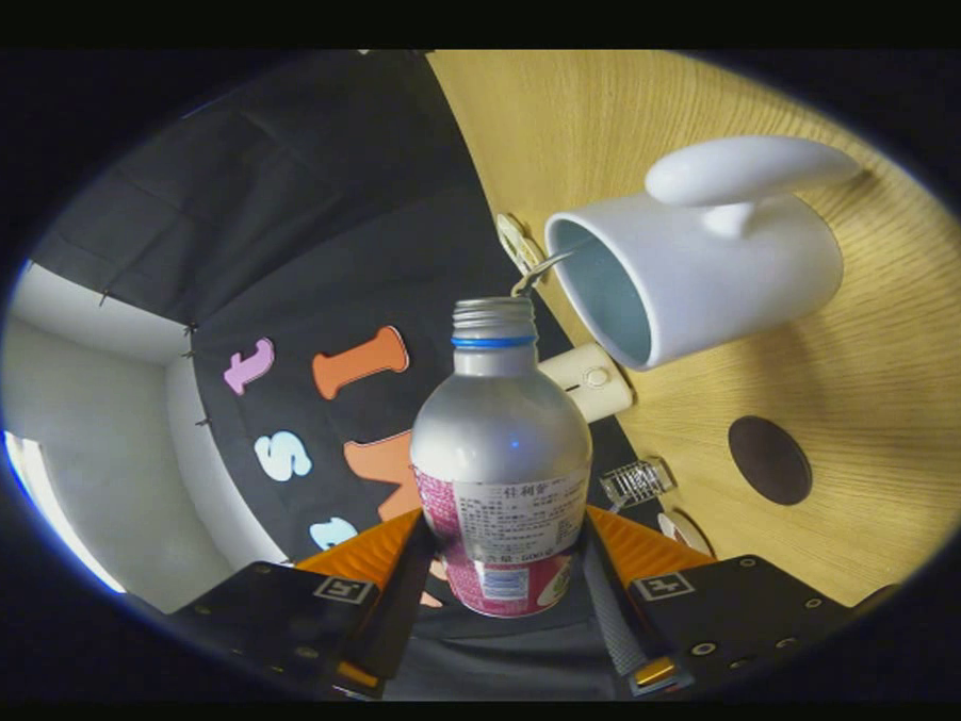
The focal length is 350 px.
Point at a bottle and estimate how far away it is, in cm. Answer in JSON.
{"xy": [501, 446], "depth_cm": 9.4}
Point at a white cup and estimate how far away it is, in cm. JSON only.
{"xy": [704, 262], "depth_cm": 6.8}
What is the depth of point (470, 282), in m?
0.716
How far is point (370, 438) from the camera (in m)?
0.778
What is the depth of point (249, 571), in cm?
6.8
